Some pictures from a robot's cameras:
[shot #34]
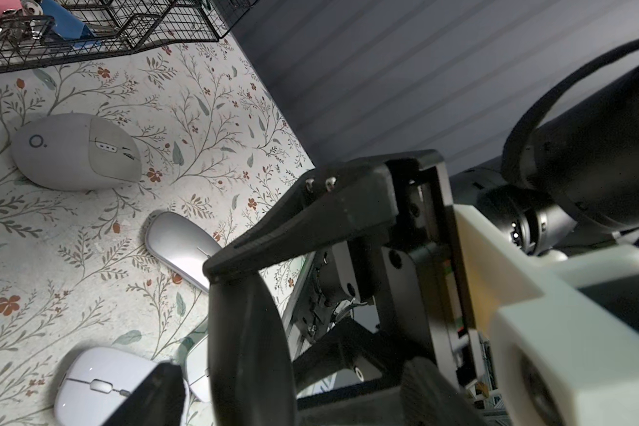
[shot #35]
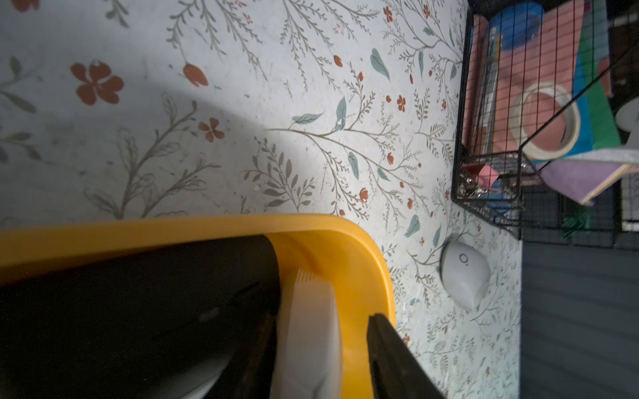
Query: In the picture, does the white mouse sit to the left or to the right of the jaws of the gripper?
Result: right
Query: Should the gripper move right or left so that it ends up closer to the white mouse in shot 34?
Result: left
